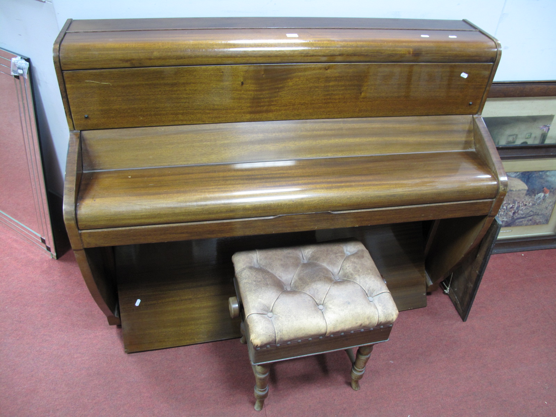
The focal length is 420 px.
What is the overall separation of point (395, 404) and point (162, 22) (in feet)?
5.17

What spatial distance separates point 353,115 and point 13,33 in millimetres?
1456

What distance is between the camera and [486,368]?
166 cm

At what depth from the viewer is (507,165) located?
2.06 m

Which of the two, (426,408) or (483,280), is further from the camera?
(483,280)

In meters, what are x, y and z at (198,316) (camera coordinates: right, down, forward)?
(-0.33, 0.44, 1.72)

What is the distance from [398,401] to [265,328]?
67cm

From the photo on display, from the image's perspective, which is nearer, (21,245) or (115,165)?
(115,165)

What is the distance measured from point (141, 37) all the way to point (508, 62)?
62.5 inches

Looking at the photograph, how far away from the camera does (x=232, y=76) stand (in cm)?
134

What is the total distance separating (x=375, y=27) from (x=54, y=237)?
1.71m

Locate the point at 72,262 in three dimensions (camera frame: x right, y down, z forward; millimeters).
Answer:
(-997, 263, 2045)

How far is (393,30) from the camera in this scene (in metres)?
1.48

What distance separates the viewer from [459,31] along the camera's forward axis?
5.02ft

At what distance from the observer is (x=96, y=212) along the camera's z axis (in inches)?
47.9

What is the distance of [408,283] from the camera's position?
1.92m

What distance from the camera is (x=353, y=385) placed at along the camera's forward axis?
5.10ft

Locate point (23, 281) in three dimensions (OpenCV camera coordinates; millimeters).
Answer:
(-1168, 334, 1931)

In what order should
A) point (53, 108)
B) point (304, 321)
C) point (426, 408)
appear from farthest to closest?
point (53, 108)
point (426, 408)
point (304, 321)

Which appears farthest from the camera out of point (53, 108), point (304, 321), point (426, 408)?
point (53, 108)

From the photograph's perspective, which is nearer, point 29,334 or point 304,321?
point 304,321

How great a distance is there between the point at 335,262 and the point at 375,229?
0.49 meters

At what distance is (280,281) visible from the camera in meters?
1.38
